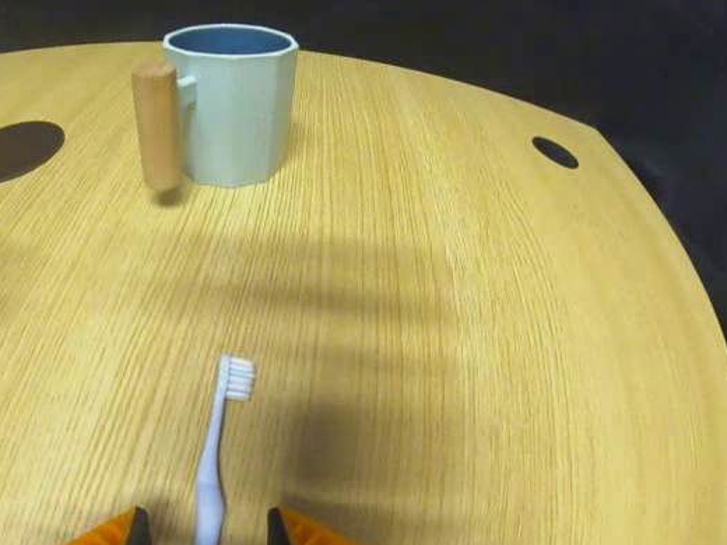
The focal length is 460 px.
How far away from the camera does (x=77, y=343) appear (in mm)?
171

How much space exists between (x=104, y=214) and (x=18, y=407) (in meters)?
0.139

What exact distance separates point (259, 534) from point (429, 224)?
0.739ft

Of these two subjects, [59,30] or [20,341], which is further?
[59,30]

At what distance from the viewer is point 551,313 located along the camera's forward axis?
27.1cm

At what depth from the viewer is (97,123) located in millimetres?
292

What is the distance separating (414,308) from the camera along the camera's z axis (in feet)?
0.787

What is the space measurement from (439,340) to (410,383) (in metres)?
0.034

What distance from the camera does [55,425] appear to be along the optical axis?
0.142 metres

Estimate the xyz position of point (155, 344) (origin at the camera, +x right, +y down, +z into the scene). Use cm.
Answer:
(-9.3, 3.7, 18.3)

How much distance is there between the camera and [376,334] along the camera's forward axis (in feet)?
0.727

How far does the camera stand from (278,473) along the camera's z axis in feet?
0.529

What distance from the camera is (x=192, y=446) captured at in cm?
15.7

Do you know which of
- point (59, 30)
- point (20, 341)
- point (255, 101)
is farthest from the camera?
point (59, 30)

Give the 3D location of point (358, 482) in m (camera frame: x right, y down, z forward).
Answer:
(0.004, 0.097, 0.168)

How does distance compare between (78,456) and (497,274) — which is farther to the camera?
(497,274)

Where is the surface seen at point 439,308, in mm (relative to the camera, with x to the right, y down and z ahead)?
(43, 21, 245)

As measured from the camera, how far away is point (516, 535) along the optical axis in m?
0.170

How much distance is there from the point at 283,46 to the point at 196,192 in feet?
0.395

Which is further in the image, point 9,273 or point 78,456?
point 9,273

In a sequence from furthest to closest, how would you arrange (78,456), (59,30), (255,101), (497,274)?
1. (59,30)
2. (497,274)
3. (255,101)
4. (78,456)

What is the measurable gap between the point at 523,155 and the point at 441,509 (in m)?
0.359

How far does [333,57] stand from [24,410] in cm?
49.4
